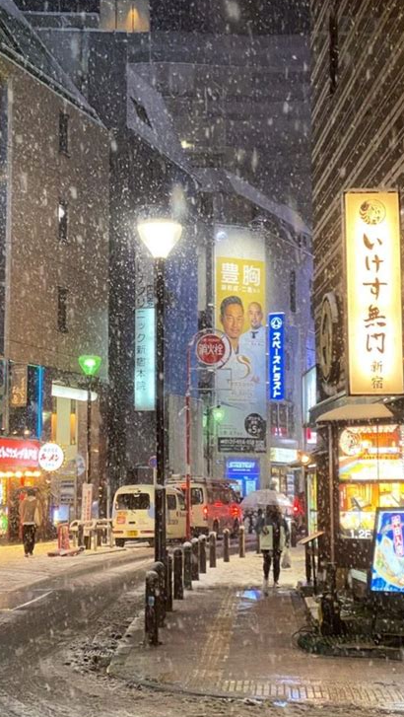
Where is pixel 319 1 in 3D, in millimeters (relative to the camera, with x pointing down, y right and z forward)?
(-8409, 2776, 25186)

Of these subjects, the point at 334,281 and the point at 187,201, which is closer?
the point at 334,281

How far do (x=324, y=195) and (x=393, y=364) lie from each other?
908 cm

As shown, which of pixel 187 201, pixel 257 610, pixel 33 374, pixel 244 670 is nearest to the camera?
pixel 244 670

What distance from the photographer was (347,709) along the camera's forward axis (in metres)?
9.55

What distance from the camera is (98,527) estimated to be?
37.1 m

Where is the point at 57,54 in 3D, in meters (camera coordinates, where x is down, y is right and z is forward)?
(-15.23, -7.25, 53.53)

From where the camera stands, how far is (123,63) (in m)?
54.2

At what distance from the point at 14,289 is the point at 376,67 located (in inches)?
898

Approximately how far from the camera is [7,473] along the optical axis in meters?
37.7

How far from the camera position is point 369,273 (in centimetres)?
1645

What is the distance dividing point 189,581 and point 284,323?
164 feet

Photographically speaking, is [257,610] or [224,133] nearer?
[257,610]

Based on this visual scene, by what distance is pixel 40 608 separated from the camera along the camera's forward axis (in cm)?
1830

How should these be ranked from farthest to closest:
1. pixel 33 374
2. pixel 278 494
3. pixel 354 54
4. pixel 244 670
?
pixel 33 374
pixel 278 494
pixel 354 54
pixel 244 670

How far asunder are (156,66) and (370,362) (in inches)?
2328

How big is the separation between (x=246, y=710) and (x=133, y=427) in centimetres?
4344

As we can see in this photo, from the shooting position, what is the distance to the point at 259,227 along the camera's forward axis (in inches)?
2856

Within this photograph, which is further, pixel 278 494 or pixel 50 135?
pixel 50 135

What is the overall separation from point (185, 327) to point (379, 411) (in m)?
46.4

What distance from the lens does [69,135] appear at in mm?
44949

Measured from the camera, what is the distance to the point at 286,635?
555 inches

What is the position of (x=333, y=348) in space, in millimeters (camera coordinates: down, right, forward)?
(-196, 2617, 21285)
